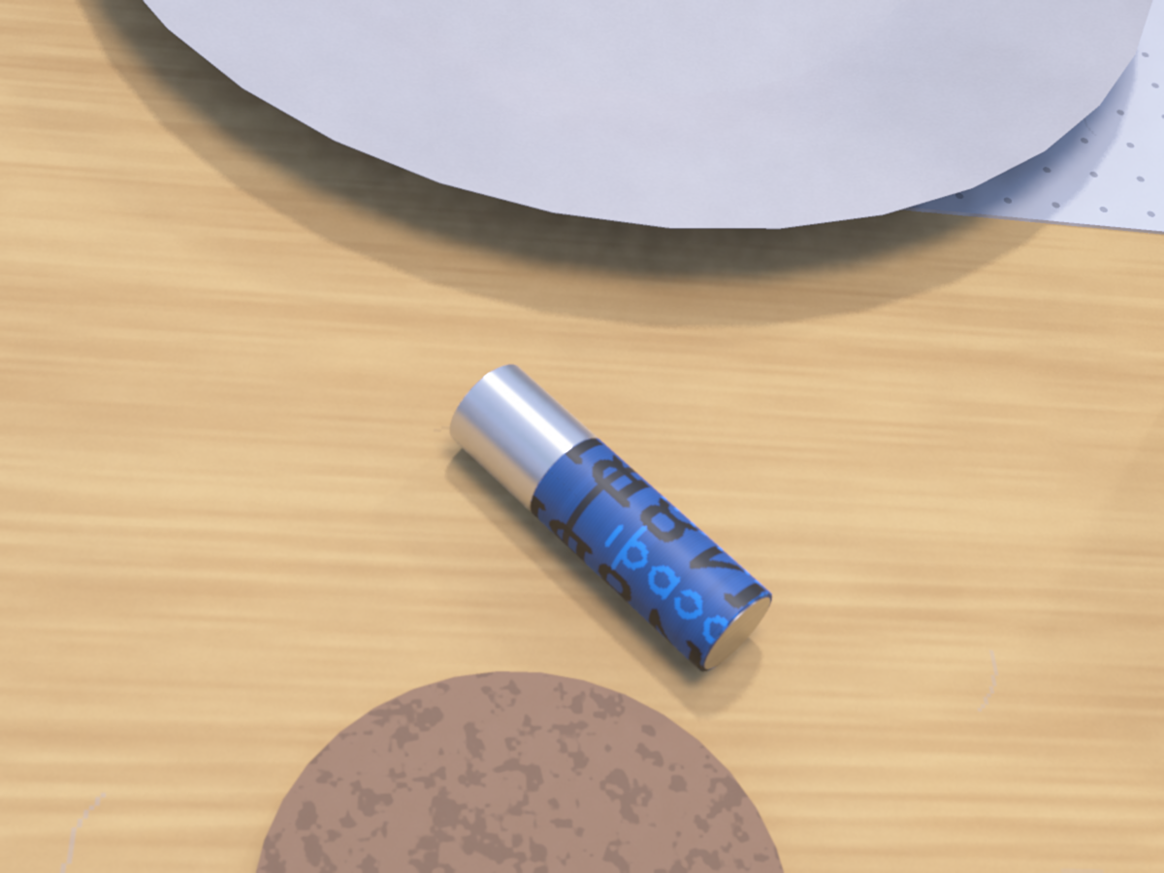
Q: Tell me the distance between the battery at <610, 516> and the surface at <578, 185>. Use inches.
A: around 3.2 inches
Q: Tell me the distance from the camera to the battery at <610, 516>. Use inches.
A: around 12.2 inches
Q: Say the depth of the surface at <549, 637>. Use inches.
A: around 12.3 inches
